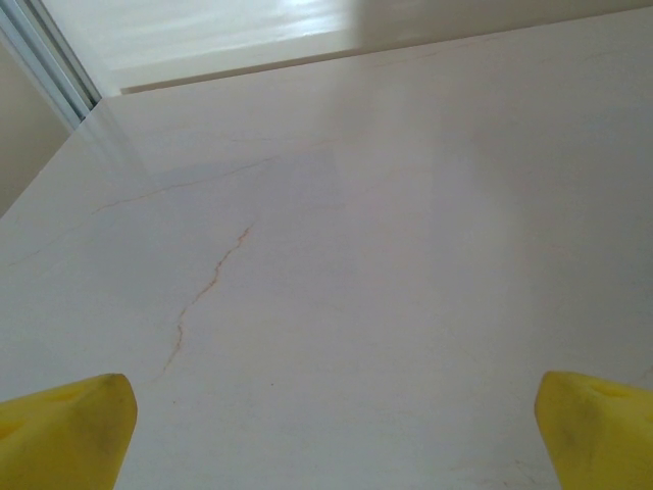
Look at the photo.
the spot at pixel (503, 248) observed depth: 7.9 in
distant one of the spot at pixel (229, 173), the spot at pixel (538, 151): The spot at pixel (229, 173)
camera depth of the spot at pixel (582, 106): 10.7 in
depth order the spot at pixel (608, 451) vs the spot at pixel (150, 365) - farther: The spot at pixel (150, 365)
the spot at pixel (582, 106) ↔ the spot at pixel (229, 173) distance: 9.9 in
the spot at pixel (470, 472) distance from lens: 5.4 in
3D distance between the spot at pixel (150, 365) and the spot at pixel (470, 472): 5.9 in
